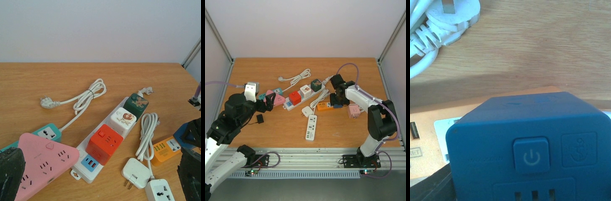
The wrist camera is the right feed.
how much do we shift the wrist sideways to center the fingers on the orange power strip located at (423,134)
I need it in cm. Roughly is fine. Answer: Looks like 8 cm to the left.
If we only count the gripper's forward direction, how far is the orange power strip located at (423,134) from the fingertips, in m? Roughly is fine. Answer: 0.02 m along the approach axis.
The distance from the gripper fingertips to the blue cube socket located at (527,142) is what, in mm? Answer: About 41 mm from the blue cube socket located at (527,142).
